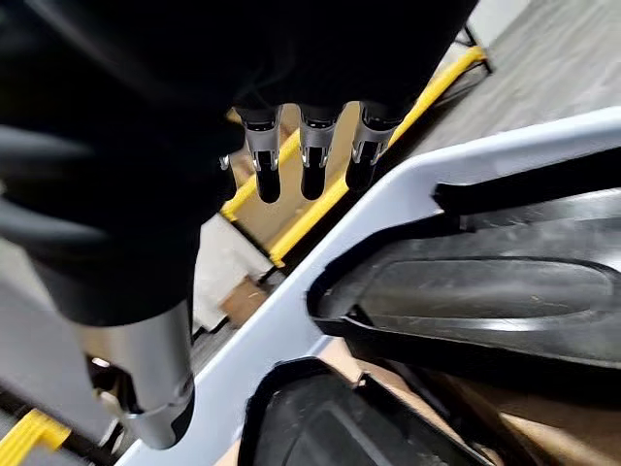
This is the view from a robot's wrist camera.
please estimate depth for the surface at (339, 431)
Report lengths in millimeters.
about 203 mm

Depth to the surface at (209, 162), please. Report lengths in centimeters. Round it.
about 6 cm

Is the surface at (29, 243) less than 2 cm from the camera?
no

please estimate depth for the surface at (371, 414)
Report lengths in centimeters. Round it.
about 20 cm

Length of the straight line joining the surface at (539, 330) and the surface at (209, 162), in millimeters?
about 160 mm

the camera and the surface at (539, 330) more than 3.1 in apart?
yes

